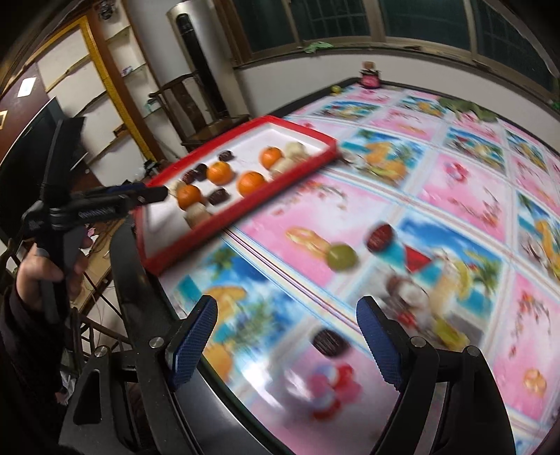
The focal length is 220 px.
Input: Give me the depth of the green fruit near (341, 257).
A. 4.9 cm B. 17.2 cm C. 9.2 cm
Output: B
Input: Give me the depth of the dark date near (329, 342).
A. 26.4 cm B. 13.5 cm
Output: B
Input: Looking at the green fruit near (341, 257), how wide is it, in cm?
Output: 2.7 cm.
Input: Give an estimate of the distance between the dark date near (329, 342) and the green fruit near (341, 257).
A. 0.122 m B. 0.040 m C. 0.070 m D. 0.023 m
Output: C
